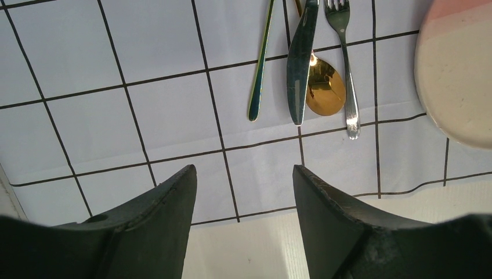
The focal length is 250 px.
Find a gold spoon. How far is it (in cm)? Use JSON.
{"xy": [325, 96], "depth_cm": 23.3}
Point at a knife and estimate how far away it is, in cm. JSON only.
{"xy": [301, 46], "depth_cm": 22.7}
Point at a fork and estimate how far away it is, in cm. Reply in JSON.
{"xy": [339, 13], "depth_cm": 22.9}
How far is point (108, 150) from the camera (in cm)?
26.2
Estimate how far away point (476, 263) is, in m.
0.034
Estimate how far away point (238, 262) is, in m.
0.311
